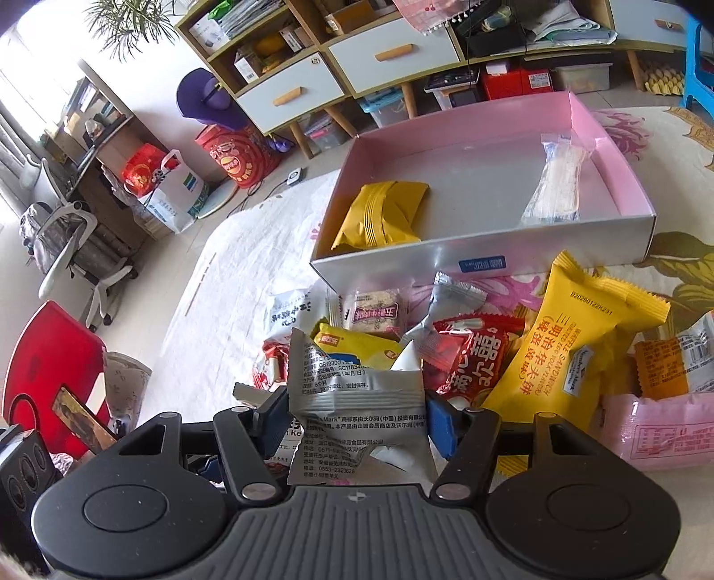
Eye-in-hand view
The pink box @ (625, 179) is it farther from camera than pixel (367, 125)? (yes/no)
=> no
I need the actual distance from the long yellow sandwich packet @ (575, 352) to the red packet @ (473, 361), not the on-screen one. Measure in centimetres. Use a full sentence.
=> The 3D distance between the long yellow sandwich packet @ (575, 352) and the red packet @ (473, 361) comes to 5.5 cm.
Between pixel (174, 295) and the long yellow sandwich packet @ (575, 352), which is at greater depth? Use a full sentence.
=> Ranking pixel (174, 295) and the long yellow sandwich packet @ (575, 352) by depth, the farther comes out as pixel (174, 295).
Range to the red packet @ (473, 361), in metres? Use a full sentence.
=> Relative to the camera, the red packet @ (473, 361) sits at a depth of 0.162 m.
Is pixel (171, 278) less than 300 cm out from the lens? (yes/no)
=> yes
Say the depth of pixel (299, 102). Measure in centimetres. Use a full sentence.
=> Pixel (299, 102) is at a depth of 94.6 cm.
